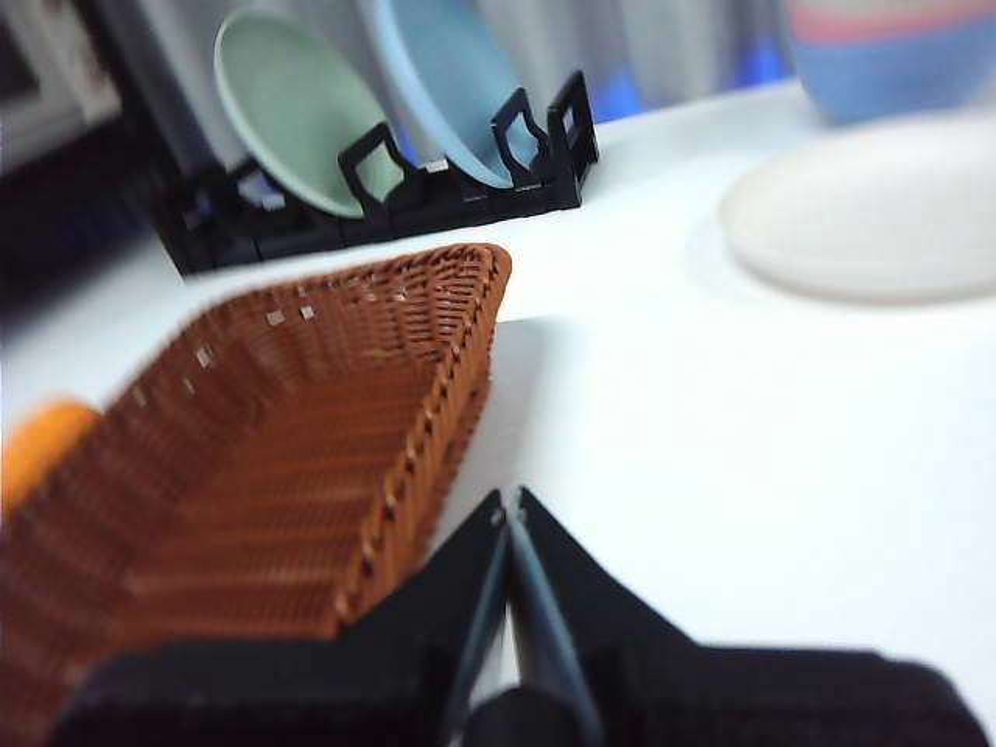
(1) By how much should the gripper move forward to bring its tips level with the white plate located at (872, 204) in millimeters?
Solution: 310
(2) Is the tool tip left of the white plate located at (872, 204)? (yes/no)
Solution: yes
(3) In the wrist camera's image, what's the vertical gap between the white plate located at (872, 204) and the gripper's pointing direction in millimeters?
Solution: 13 up
